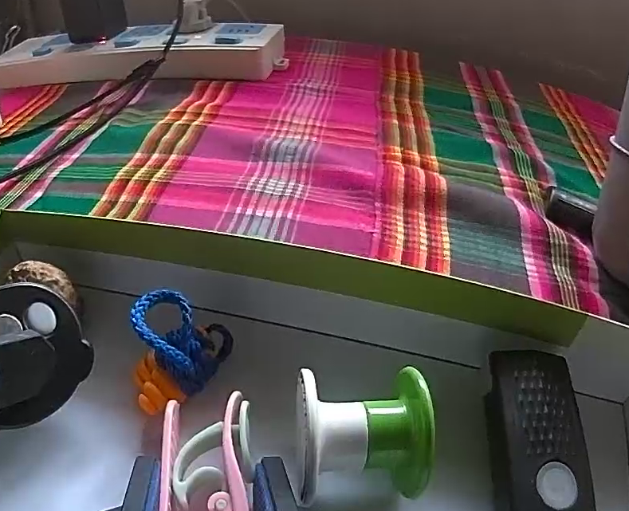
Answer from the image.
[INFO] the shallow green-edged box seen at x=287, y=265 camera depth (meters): 0.146
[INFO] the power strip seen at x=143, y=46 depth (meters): 0.334
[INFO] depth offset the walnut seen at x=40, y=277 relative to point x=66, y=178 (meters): -0.094
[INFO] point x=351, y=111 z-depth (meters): 0.303
